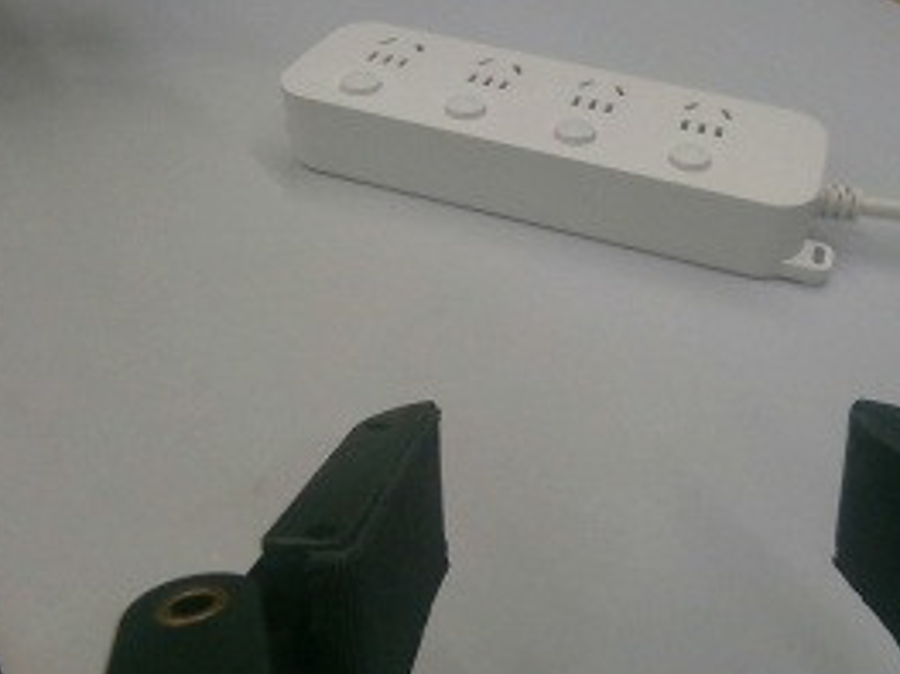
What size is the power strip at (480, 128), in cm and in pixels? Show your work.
Real size ≈ 19.5 cm
Edge pixels: (280, 84), (811, 202)
Size in the image = √((811 − 280)² + (202 − 84)²) = 544 px
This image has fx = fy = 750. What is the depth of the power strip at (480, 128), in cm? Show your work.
Distance = focal length × real size / size in the image = 750 × 19.5 / 544 = 26.9 cm
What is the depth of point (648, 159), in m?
0.256
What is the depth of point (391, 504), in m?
0.080
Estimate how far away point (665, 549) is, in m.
0.195
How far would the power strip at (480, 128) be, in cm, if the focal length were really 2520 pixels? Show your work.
Distance = focal length × real size / size in the image = 2520 × 19.5 / 544 = 90.3 cm
